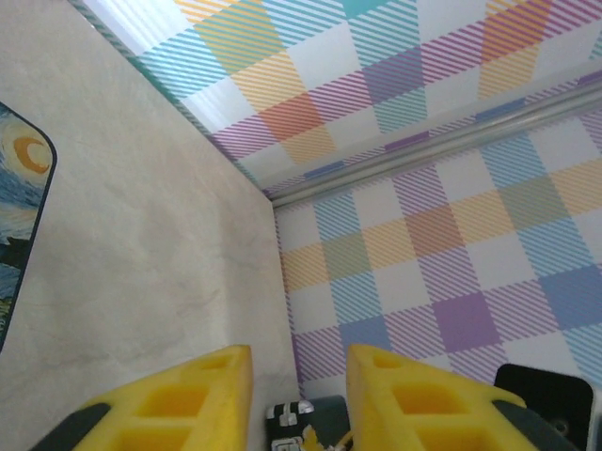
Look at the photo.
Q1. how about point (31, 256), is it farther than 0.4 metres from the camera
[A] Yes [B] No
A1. B

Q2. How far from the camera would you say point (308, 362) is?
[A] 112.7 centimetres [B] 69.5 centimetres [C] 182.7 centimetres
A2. B

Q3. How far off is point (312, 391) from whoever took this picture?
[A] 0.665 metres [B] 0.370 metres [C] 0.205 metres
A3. A

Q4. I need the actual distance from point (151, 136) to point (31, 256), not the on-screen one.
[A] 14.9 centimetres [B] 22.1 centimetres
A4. B

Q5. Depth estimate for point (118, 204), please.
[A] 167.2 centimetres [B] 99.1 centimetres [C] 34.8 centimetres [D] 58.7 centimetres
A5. C

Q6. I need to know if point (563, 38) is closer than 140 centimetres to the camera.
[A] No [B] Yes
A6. B

